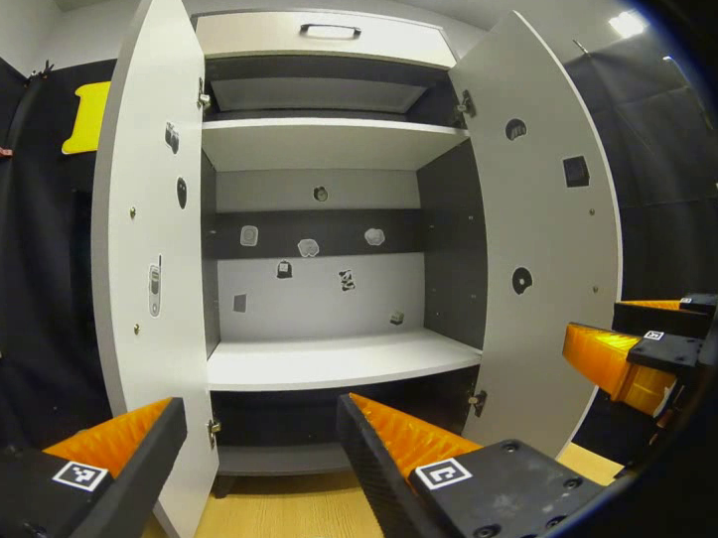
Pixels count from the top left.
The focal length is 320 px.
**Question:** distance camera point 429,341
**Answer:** around 24.9 inches

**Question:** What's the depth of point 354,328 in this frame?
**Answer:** around 29.5 inches

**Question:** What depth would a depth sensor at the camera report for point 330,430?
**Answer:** around 22.3 inches

